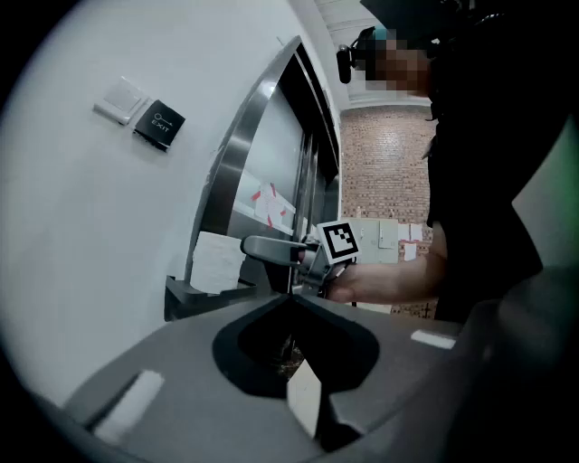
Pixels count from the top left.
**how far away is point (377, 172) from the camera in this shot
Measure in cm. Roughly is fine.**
242

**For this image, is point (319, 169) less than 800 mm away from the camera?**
no

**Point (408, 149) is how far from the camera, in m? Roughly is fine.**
2.22

